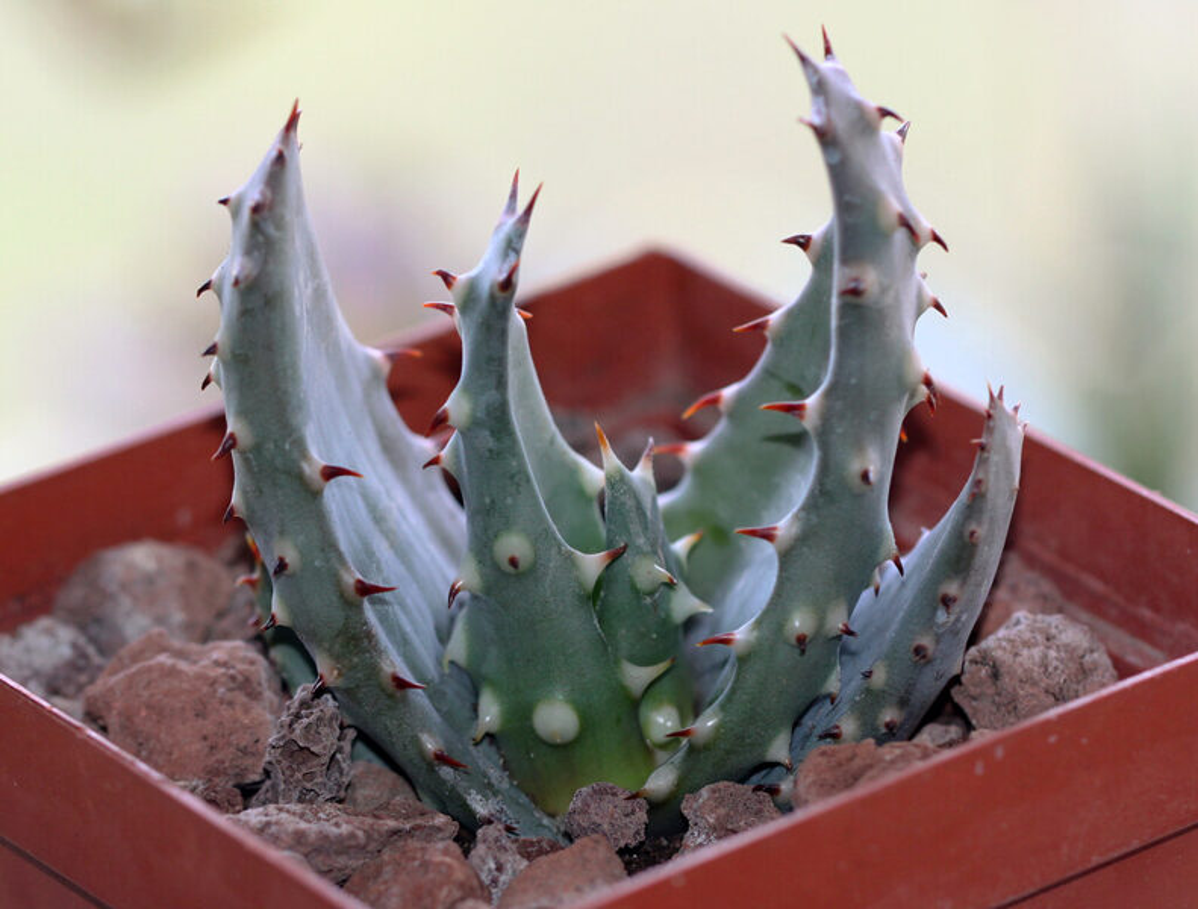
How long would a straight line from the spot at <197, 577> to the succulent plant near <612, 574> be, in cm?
about 5.8 centimetres

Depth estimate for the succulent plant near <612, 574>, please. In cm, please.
about 18.4 centimetres

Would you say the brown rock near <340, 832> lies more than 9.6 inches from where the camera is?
no

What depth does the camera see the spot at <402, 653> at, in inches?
about 7.5 inches

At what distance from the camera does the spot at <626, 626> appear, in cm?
about 18.5 centimetres

